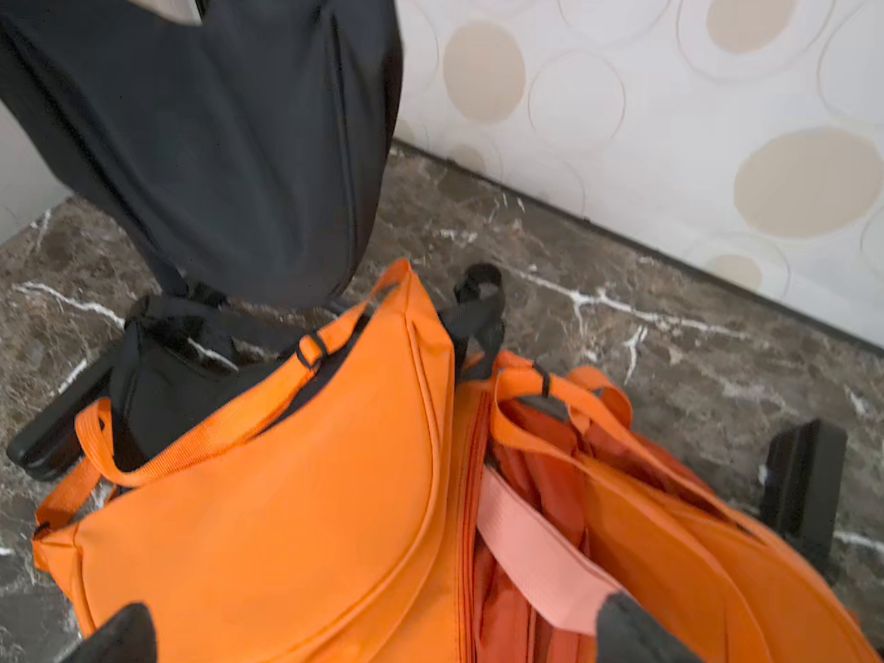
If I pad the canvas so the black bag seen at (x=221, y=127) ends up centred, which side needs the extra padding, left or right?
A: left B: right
A
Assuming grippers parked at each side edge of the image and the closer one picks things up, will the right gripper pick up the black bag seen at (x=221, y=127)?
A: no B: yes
A
